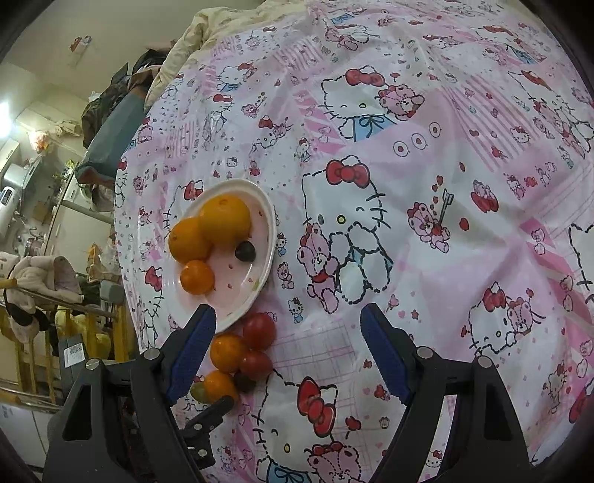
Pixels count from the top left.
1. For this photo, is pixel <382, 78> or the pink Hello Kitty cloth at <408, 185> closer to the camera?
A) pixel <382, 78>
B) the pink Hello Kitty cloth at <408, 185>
B) the pink Hello Kitty cloth at <408, 185>
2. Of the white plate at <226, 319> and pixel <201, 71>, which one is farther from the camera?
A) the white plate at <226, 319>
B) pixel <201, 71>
B) pixel <201, 71>
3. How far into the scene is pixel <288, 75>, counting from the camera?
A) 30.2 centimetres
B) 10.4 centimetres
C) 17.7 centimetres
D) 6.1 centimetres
A) 30.2 centimetres
